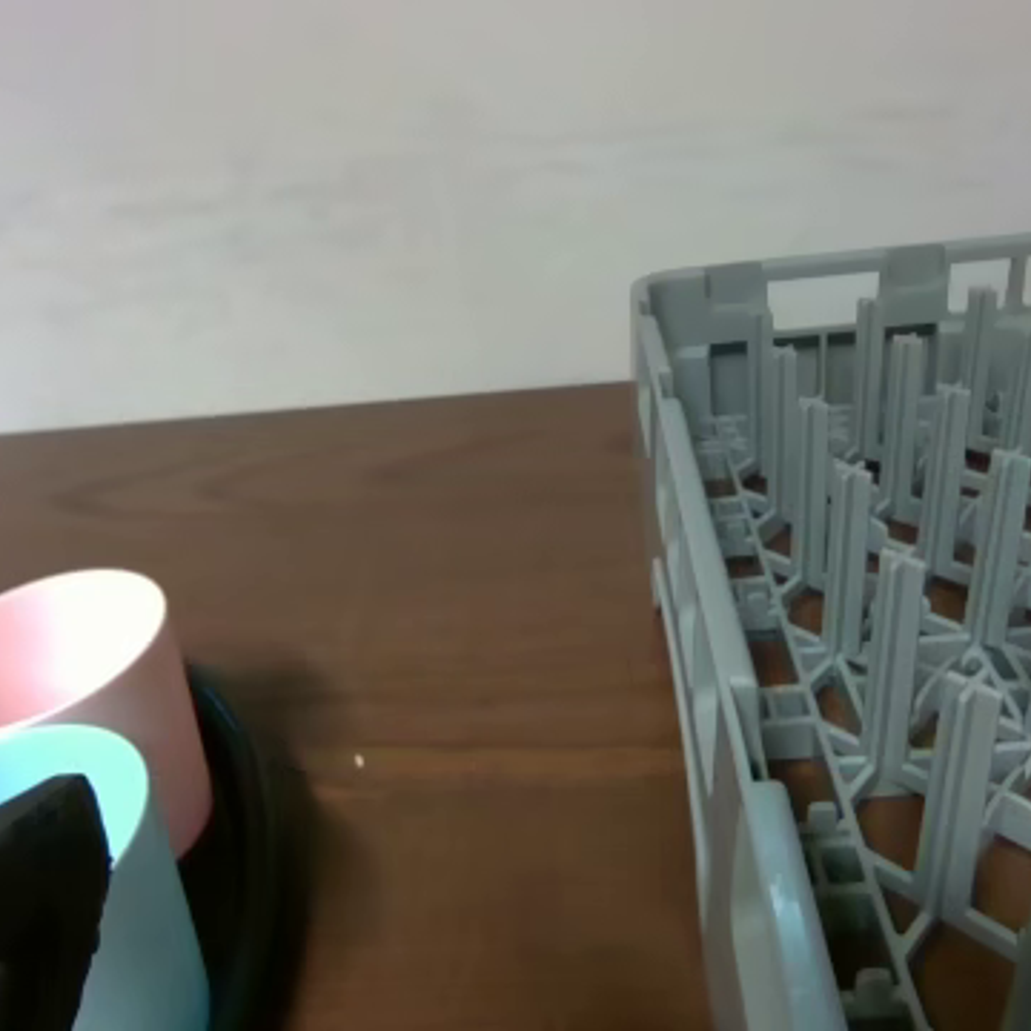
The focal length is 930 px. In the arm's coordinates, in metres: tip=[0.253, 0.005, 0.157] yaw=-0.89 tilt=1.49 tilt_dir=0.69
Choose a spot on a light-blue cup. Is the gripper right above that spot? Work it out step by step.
Light-blue cup: at (144, 983)
Spot straight below the gripper: below the picture
Error right in the picture ≈ -0.114 m
Error up in the picture ≈ 0.066 m
Picture right, in the arm's axes = (cos(yaw), sin(yaw)) = (cos(-0.89), sin(-0.89)) = (0.629, -0.777)
Picture up, in the arm's axes = (-sin(yaw), cos(yaw)) = (0.777, 0.629)
Move = error right * picture right + error up * picture up = -0.114 * (0.629, -0.777) + 0.066 * (0.777, 0.629) = (-0.020, 0.130) m
New position = tip + move = (0.253, 0.005) + (-0.020, 0.130) = (0.233, 0.135) m
Distance to move = sqrt((-0.020)^2 + 0.130^2) = 0.132 m
Lined up (within 0.02 m)? 0.132 >= 0.02, so no
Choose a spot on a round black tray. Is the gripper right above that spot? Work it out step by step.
Round black tray: at (247, 863)
Spot straight below the gripper: below the picture
Error right in the picture ≈ -0.118 m
Error up in the picture ≈ 0.126 m
Picture right, in the arm's axes = (cos(yaw), sin(yaw)) = (cos(-0.89), sin(-0.89)) = (0.629, -0.777)
Picture up, in the arm's axes = (-sin(yaw), cos(yaw)) = (0.777, 0.629)
Move = error right * picture right + error up * picture up = -0.118 * (0.629, -0.777) + 0.126 * (0.777, 0.629) = (0.024, 0.171) m
New position = tip + move = (0.253, 0.005) + (0.024, 0.171) = (0.277, 0.176) m
Distance to move = sqrt(0.024^2 + 0.171^2) = 0.173 m
Lined up (within 0.02 m)? 0.173 >= 0.02, so no
